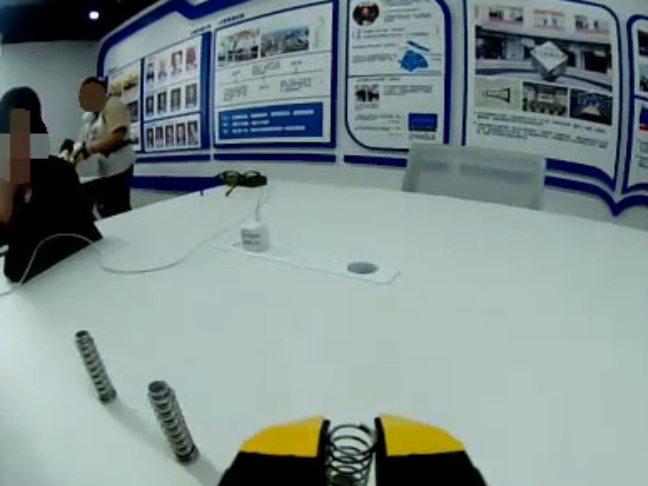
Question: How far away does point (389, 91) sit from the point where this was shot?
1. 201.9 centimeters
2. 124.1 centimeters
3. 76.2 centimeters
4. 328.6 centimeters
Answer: 1

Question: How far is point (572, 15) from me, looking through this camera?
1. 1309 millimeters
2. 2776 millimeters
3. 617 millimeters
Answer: 1

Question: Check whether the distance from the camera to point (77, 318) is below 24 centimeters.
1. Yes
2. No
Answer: 2

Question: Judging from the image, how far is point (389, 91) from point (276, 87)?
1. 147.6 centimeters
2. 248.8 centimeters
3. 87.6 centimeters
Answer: 3

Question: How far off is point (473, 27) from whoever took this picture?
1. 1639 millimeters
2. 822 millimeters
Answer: 1

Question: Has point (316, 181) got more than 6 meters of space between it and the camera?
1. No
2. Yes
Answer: 1

